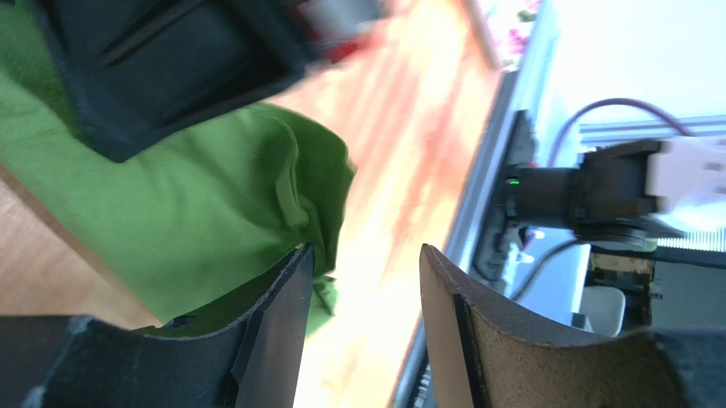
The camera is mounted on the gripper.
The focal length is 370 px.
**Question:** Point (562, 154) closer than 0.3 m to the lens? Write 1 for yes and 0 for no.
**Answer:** 0

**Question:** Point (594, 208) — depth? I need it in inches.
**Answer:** About 12.3 in.

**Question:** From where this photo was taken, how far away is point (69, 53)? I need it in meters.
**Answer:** About 0.087 m.

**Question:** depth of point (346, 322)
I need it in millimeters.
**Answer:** About 224 mm.

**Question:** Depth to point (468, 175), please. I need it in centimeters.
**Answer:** About 34.1 cm.

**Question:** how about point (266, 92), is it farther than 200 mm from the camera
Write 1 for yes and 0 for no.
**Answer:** 0

